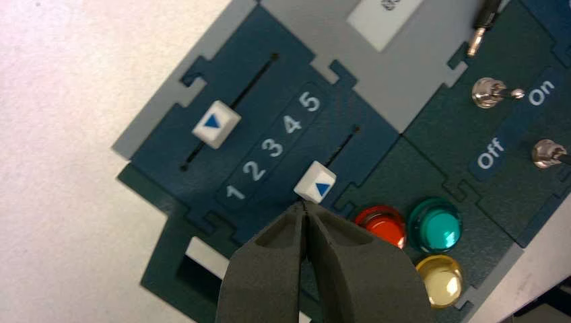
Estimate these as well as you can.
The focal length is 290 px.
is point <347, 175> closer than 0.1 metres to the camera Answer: no
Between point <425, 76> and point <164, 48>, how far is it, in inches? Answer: 7 inches
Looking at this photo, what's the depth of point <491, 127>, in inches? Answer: 7 inches
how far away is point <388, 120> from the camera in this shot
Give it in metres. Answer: 0.16 metres
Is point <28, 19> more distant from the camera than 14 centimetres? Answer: yes
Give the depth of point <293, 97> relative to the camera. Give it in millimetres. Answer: 148 millimetres
